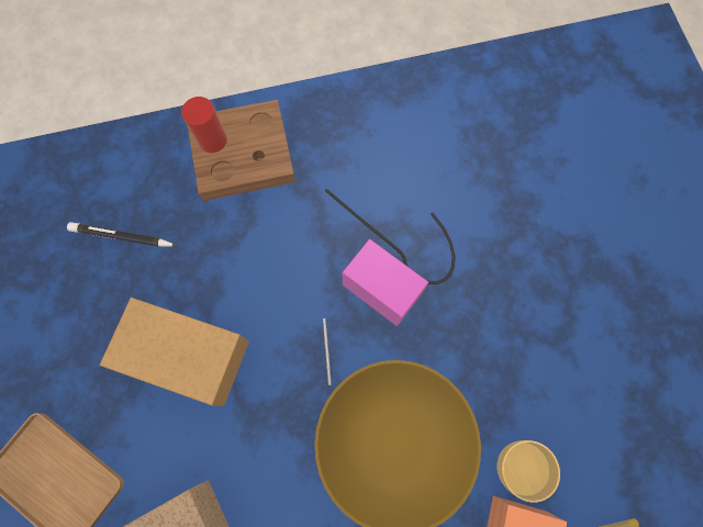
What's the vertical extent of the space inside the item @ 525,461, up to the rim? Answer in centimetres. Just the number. 2.0
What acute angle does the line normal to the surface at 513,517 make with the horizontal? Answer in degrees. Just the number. 90
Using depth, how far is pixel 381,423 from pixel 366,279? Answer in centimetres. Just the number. 14.9
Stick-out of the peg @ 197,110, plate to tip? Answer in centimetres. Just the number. 6.1
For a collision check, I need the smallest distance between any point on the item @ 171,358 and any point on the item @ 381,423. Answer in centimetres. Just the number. 9.9
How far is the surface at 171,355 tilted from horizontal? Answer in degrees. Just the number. 0
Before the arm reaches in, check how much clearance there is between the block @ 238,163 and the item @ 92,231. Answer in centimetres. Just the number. 6.0
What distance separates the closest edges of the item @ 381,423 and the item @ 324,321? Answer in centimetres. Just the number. 3.0
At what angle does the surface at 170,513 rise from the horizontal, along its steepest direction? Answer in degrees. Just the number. 0
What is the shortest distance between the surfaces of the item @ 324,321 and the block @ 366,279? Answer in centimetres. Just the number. 4.0
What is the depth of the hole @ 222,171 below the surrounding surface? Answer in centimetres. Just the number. 0.4
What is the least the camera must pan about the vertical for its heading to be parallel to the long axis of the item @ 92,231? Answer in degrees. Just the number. 80
